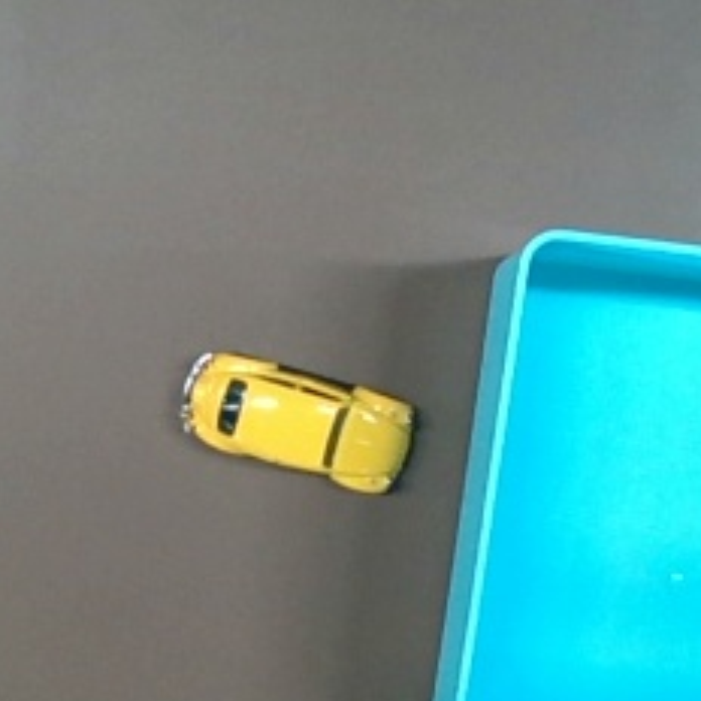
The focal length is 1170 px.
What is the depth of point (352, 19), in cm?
53.7
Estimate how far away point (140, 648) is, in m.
0.589
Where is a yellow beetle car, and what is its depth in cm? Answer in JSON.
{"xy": [276, 415], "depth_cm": 53.9}
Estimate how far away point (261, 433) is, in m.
0.542
